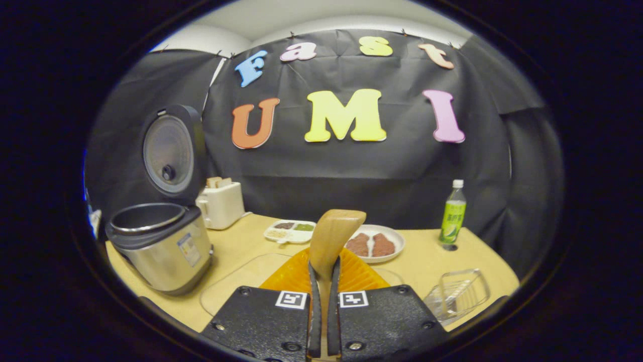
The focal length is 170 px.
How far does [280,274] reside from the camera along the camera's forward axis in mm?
85

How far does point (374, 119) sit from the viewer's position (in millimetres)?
612

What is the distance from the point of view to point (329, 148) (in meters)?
0.66

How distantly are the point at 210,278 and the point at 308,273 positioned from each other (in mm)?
305

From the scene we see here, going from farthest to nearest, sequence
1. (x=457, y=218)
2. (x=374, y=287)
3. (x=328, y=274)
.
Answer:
1. (x=457, y=218)
2. (x=328, y=274)
3. (x=374, y=287)

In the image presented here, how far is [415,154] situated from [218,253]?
2.561ft

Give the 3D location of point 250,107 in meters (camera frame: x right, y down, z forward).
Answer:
(-0.389, -0.470, 0.726)

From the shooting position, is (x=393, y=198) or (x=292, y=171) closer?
(x=393, y=198)

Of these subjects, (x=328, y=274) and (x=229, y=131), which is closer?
(x=328, y=274)

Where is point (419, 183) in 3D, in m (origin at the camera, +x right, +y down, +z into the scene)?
(0.397, -0.005, 0.579)

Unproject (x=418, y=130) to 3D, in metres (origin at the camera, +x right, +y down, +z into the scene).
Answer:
(0.402, -0.252, 0.556)

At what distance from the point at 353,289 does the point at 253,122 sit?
869mm

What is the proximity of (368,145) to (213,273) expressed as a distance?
0.70m

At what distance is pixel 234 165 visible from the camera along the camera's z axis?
0.76 metres

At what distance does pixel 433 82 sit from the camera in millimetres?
492

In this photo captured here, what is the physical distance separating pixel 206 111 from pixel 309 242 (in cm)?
105.7

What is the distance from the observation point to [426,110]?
1.741ft

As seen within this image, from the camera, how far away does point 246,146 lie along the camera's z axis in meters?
0.75

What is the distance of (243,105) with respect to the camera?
73.5cm

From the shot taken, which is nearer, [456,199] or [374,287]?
[374,287]

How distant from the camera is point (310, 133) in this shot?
67.8 centimetres

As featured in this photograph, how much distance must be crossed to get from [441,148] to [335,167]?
0.47 metres

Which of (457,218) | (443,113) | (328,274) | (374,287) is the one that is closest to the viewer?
(374,287)
